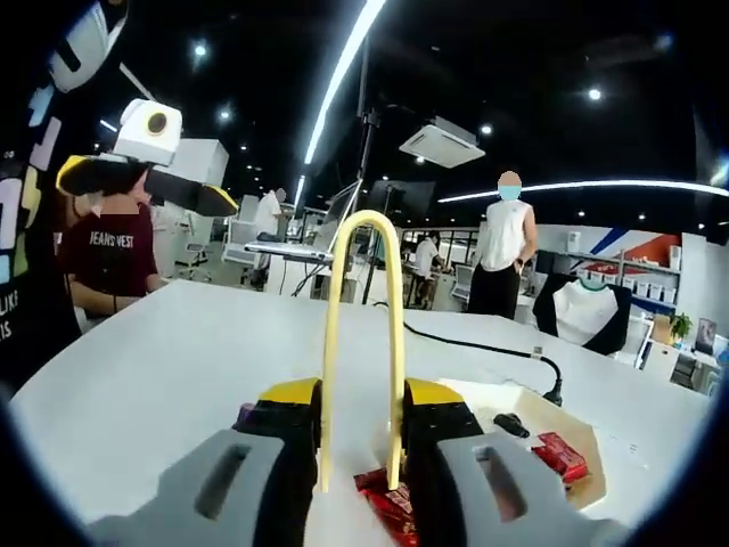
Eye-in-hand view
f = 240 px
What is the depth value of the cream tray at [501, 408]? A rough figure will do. I'd estimate 8 inches.
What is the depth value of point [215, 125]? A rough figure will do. I'd estimate 133 inches.
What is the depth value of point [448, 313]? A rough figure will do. I'd estimate 31 inches.
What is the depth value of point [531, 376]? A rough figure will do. I'd estimate 13 inches.
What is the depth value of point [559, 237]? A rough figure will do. I'd estimate 149 inches.
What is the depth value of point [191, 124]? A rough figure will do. I'd estimate 127 inches.
